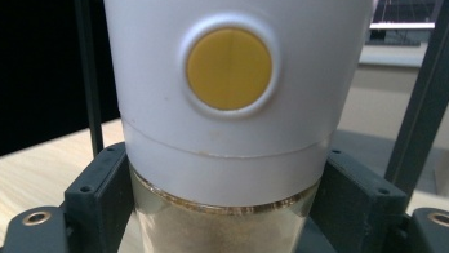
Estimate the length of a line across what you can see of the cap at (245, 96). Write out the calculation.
Physical size ≈ 5.1 cm
Endpoints: (118, 96), (345, 96)
Size in pixels = 345 − 118 = 227 px
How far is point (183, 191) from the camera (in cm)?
6.5
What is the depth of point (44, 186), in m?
0.309
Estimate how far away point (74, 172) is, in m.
0.338
